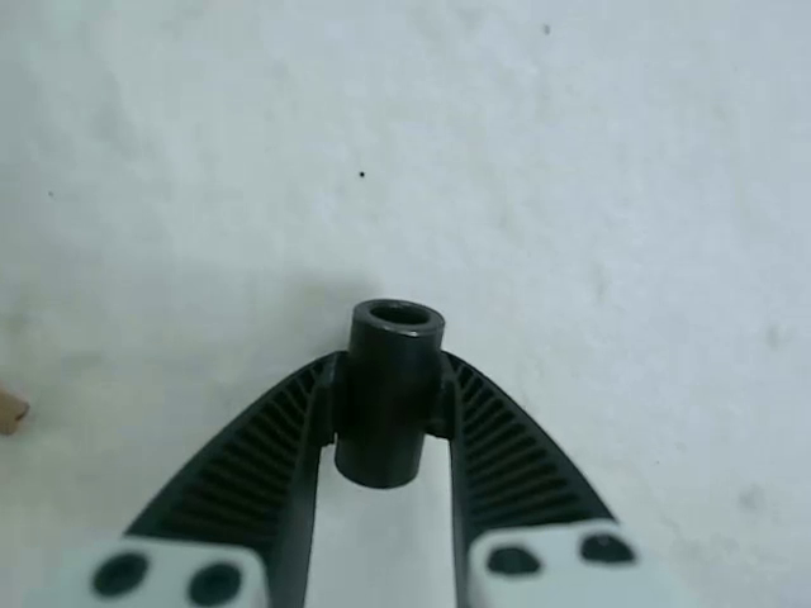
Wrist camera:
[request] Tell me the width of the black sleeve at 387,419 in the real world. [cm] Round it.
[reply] 2
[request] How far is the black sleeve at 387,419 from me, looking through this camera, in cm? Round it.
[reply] 13
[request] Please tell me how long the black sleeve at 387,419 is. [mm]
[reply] 44
